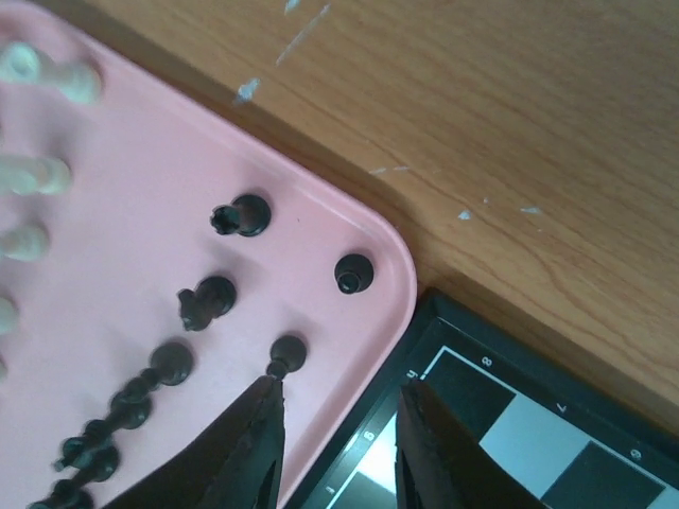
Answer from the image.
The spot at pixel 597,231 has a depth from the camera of 15.5 cm.
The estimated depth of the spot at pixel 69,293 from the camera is 19.4 cm.
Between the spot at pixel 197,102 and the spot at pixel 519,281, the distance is 14.9 cm.
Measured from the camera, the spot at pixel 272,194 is 17.0 cm away.
